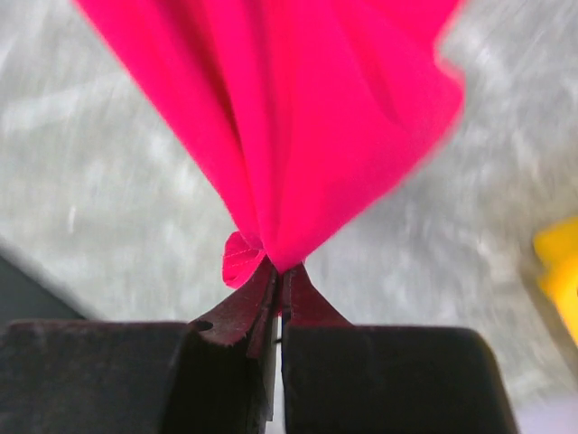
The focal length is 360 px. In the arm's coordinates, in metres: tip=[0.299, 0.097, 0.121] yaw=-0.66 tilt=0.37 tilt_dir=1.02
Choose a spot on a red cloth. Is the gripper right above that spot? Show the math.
Red cloth: at (305, 104)
Where the gripper would land: (297, 165)
Offset right in the image ≈ 0.007 m
Offset up in the image ≈ 0.048 m
Image right, in the arm's axes = (cos(yaw), sin(yaw)) = (cos(-0.66), sin(-0.66)) = (0.790, -0.613)
Image up, in the arm's axes = (-sin(yaw), cos(yaw)) = (0.613, 0.790)
Move = offset right · image right + offset up · image up = 0.007 · (0.790, -0.613) + 0.048 · (0.613, 0.790) = (0.035, 0.034) m
Target = tip + move = (0.299, 0.097) + (0.035, 0.034) = (0.334, 0.131) m
Distance to move = √(0.035² + 0.034²) = 0.049 m
Lined up (within 0.02 m)? 0.049 ≥ 0.02, so no
